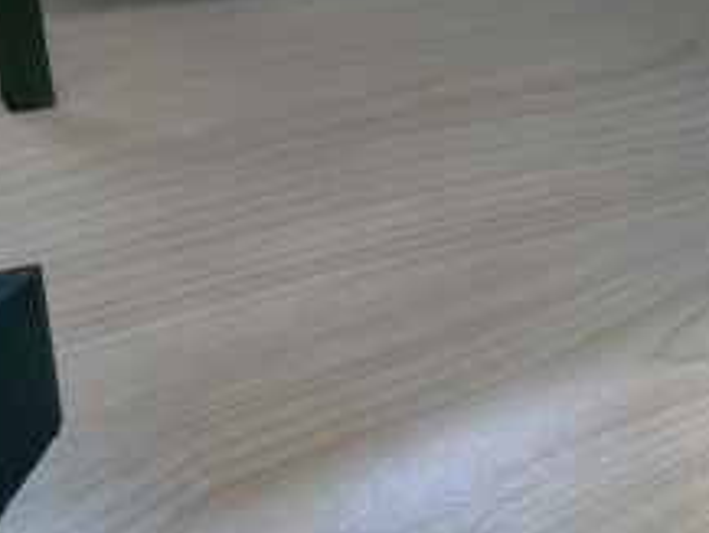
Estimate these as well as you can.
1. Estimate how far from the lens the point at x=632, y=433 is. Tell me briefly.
Somewhere near 20.1 cm.
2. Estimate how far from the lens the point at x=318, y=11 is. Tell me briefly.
Somewhere near 38.0 cm.
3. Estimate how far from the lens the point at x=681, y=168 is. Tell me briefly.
Somewhere near 30.7 cm.
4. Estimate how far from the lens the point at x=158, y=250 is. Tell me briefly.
Somewhere near 23.0 cm.
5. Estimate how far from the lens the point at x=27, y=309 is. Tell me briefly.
Somewhere near 8.4 cm.
